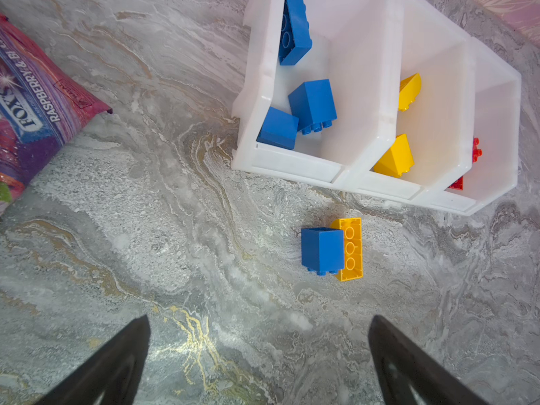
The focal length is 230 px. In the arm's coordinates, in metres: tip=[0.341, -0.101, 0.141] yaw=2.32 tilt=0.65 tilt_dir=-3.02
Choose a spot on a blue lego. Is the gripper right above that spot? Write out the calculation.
Blue lego: pixel (312, 97)
Going straight down, the gripper lands at: (203, 262)
Gap right in the picture ≈ 0.097 m
Gap up in the picture ≈ 0.148 m
Picture right, in the arm's axes = (cos(yaw), sin(yaw)) = (cos(2.32), sin(2.32)) = (-0.681, 0.732)
Picture up, in the arm's axes = (-sin(yaw), cos(yaw)) = (-0.732, -0.681)
Move = gap right · picture right + gap up · picture up = 0.097 · (-0.681, 0.732) + 0.148 · (-0.732, -0.681) = (-0.174, -0.030) m
New position = tip + move = (0.341, -0.101) + (-0.174, -0.030) = (0.167, -0.131) m
Distance to move = √((-0.174)² + (-0.030)²) = 0.177 m
Lined up (within 0.02 m)? 0.177 ≥ 0.02, so no
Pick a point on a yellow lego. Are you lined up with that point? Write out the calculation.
Yellow lego: pixel (352, 270)
Going straight down, the gripper lands at: (203, 262)
Gap right in the picture ≈ 0.166 m
Gap up in the picture ≈ -0.021 m
Picture right, in the arm's axes = (cos(yaw), sin(yaw)) = (cos(2.32), sin(2.32)) = (-0.681, 0.732)
Picture up, in the arm's axes = (-sin(yaw), cos(yaw)) = (-0.732, -0.681)
Move = gap right · picture right + gap up · picture up = 0.166 · (-0.681, 0.732) + (-0.021) · (-0.732, -0.681) = (-0.098, 0.136) m
New position = tip + move = (0.341, -0.101) + (-0.098, 0.136) = (0.243, 0.035) m
Distance to move = √((-0.098)² + 0.136²) = 0.168 m
Lined up (within 0.02 m)? 0.168 ≥ 0.02, so no
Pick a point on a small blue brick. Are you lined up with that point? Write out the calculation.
Small blue brick: pixel (278, 132)
Going straight down, the gripper lands at: (203, 262)
Gap right in the picture ≈ 0.068 m
Gap up in the picture ≈ 0.117 m
Picture right, in the arm's axes = (cos(yaw), sin(yaw)) = (cos(2.32), sin(2.32)) = (-0.681, 0.732)
Picture up, in the arm's axes = (-sin(yaw), cos(yaw)) = (-0.732, -0.681)
Move = gap right · picture right + gap up · picture up = 0.068 · (-0.681, 0.732) + 0.117 · (-0.732, -0.681) = (-0.132, -0.030) m
New position = tip + move = (0.341, -0.101) + (-0.132, -0.030) = (0.209, -0.131) m
Distance to move = √((-0.132)² + (-0.030)²) = 0.135 m
Lined up (within 0.02 m)? 0.135 ≥ 0.02, so no
